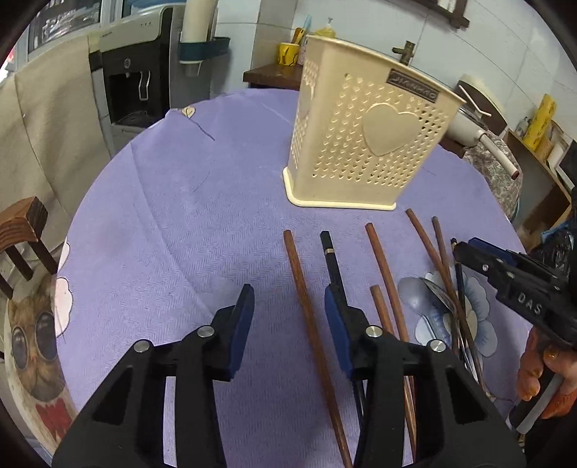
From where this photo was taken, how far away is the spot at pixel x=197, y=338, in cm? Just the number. 7.2
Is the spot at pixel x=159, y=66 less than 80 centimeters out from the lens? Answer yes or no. Yes.
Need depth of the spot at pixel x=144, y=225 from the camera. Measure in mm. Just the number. 170
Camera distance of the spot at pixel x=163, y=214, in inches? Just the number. 7.1
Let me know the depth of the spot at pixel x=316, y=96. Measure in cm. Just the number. 13.4
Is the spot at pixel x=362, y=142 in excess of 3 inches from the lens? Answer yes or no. Yes.
